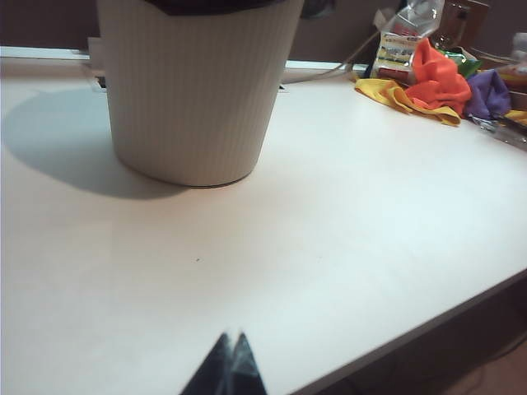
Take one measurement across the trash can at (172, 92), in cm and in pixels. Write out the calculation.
Physical size ≈ 18.7 cm
Endpoints: (108, 92), (277, 92)
Apparent size = 277 - 108 = 169 px
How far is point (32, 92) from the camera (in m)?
0.558
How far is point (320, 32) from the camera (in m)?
0.946
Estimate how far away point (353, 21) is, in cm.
97.5
